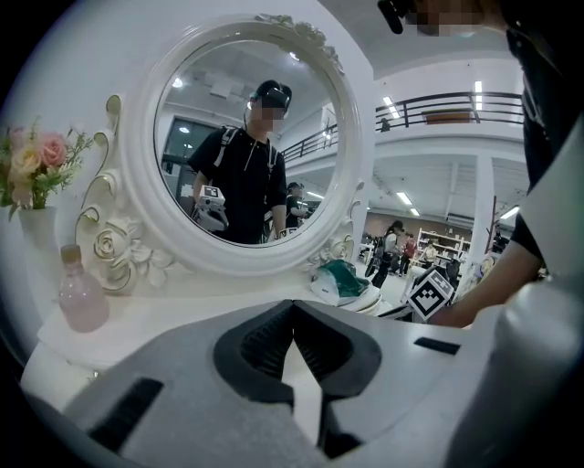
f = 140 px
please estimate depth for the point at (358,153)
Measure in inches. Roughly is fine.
14 in from the camera.
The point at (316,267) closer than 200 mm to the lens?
nope
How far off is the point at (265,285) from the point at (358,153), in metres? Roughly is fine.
Around 0.45 m.
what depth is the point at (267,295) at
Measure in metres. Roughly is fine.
It's about 0.28 m away.
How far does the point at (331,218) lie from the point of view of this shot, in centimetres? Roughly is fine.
35 cm from the camera.
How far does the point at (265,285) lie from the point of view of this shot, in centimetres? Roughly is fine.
Roughly 28 cm.
